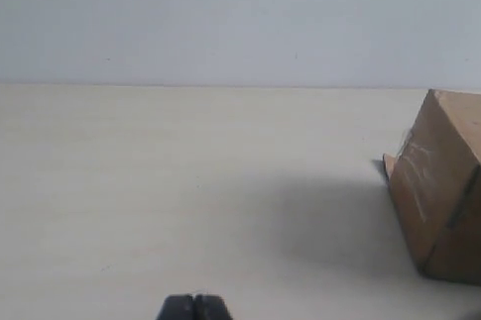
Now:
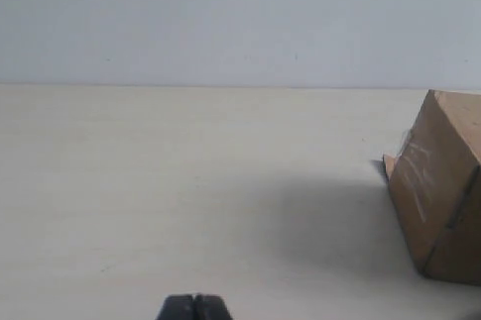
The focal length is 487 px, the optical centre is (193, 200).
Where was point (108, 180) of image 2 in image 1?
[108, 180]
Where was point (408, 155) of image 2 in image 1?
[408, 154]
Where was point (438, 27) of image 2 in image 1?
[439, 26]
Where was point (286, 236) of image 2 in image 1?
[286, 236]
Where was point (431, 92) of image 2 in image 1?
[432, 92]
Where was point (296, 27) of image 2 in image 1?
[296, 27]
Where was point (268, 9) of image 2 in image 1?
[268, 9]
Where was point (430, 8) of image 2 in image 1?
[431, 8]
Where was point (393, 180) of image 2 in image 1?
[393, 180]
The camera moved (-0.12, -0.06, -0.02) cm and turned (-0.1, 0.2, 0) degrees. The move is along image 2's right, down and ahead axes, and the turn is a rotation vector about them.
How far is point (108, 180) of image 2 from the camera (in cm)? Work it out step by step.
In image 1: (108, 180)
Lens distortion: small
With the camera's turn undone = (108, 180) rotated by (0.1, -0.2, 0) degrees = (106, 179)
Parallax in x = 106 - 108 = -2 px, too small to triangulate
Depth ~ 46.3 cm
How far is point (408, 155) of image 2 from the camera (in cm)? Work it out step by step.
In image 1: (408, 154)
Lens distortion: small
With the camera's turn undone = (408, 154) rotated by (0.1, -0.2, 0) degrees = (406, 153)
Parallax in x = 406 - 408 = -2 px, too small to triangulate
Depth ~ 43.8 cm
